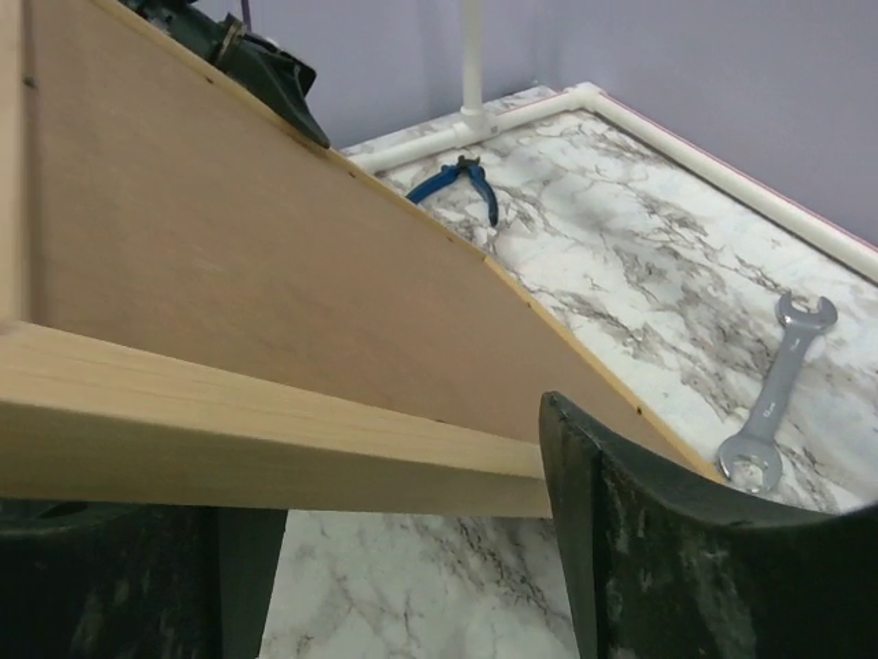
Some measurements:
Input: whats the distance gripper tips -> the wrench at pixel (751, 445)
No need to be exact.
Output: 35cm
